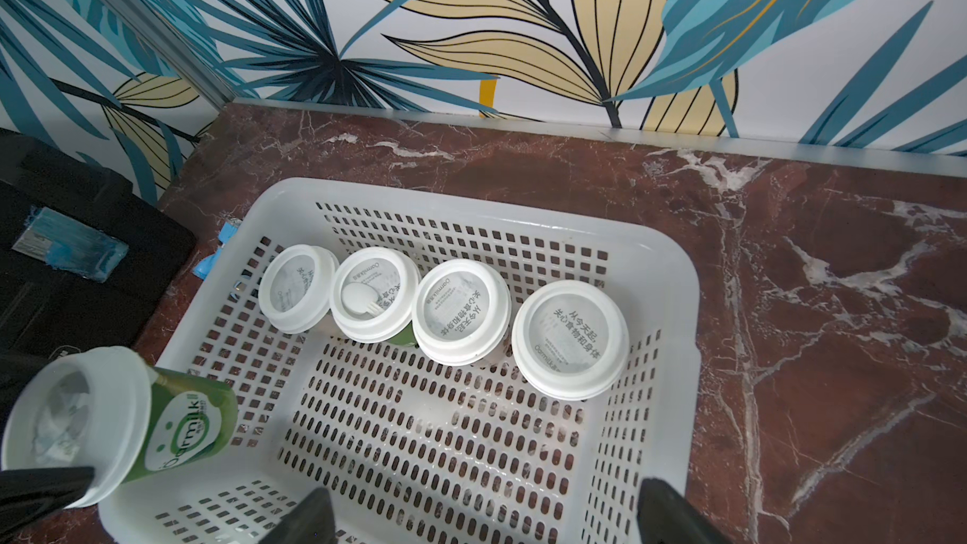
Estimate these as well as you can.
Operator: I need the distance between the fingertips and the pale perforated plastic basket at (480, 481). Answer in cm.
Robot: ~20.1 centimeters
